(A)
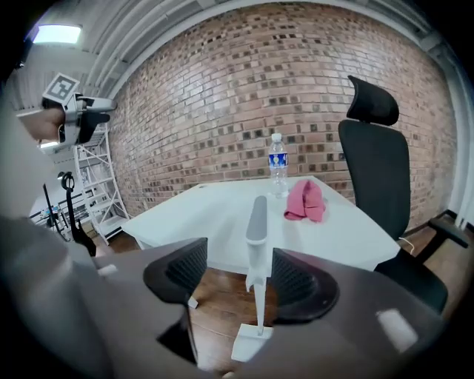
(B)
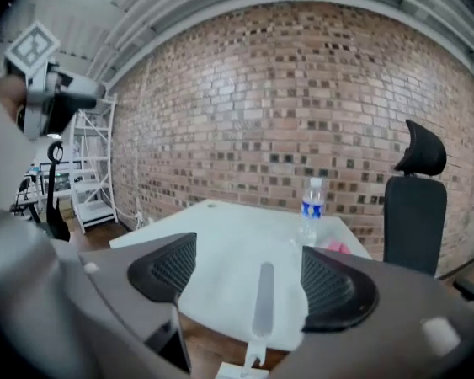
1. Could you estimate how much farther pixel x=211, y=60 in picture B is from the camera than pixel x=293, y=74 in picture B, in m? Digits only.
0.140
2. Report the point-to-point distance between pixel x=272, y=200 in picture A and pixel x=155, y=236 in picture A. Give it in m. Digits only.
0.385
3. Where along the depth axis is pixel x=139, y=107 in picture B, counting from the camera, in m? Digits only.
0.992
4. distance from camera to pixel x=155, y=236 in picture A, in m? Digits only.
0.255
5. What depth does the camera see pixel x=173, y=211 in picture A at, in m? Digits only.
0.398
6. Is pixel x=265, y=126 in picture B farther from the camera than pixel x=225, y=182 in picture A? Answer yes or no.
No.
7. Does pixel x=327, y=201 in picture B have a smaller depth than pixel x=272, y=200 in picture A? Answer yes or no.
No.
